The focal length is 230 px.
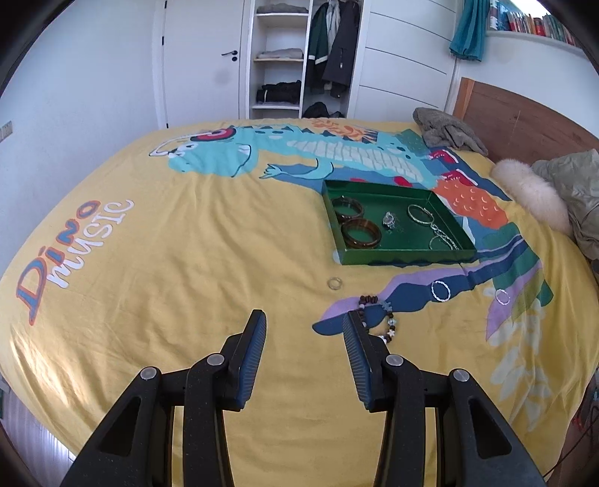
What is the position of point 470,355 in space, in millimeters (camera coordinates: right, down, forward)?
(248, 151, 257)

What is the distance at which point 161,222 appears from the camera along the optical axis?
0.399 metres

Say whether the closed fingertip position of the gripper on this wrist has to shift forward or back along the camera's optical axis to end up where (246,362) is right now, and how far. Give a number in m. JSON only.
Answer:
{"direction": "back", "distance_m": 0.050}

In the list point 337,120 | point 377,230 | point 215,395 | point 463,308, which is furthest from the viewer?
point 337,120

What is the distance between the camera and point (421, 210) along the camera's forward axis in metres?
0.505

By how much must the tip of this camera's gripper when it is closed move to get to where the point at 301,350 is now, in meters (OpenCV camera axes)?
(-0.005, 0.082, 0.138)

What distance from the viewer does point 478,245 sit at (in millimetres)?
421

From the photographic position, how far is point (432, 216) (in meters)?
0.483

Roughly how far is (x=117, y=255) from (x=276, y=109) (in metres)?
1.630

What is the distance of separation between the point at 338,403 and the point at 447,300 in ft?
0.812

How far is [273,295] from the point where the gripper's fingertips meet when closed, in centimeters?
19.5

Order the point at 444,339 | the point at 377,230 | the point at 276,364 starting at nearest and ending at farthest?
the point at 276,364
the point at 444,339
the point at 377,230

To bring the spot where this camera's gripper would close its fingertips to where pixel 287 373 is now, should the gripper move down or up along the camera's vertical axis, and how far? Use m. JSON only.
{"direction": "down", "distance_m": 0.104}

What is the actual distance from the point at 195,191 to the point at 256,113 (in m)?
1.375

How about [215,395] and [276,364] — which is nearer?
[215,395]

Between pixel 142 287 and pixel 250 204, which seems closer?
pixel 142 287

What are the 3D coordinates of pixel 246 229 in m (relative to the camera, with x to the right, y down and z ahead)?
(-0.104, -0.047, 0.401)

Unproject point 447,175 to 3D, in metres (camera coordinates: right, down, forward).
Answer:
(0.489, -0.275, 0.648)

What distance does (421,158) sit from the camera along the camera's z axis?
76.2cm

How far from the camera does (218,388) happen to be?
2.54 inches

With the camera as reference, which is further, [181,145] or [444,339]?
[181,145]

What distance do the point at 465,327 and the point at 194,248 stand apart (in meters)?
0.467

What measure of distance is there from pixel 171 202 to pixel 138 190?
0.157 metres

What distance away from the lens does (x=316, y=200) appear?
0.478 meters

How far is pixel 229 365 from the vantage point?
0.075 meters

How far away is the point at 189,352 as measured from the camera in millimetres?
239

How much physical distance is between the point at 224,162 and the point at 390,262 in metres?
0.507
